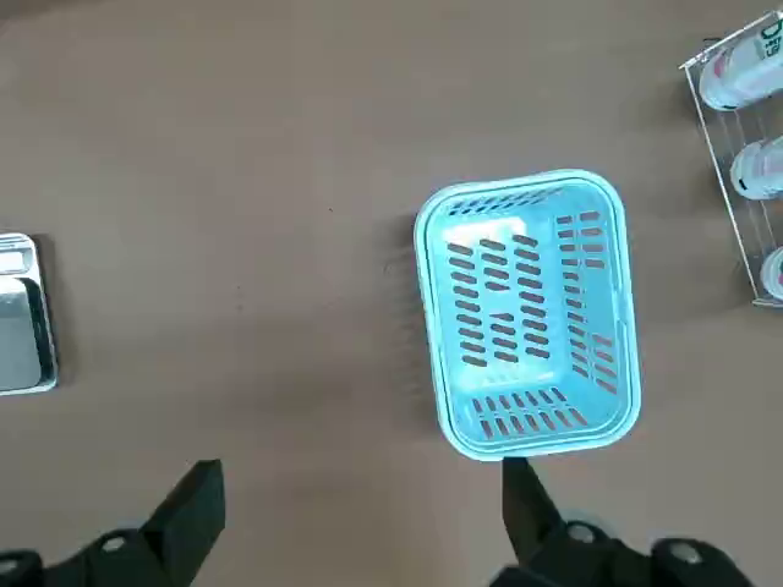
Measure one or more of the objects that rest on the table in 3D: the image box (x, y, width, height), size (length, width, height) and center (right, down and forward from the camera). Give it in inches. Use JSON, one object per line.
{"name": "light blue plastic basket", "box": [416, 170, 225, 290], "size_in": [10.4, 7.7, 5.9], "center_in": [5.3, 0.7, 20.6]}

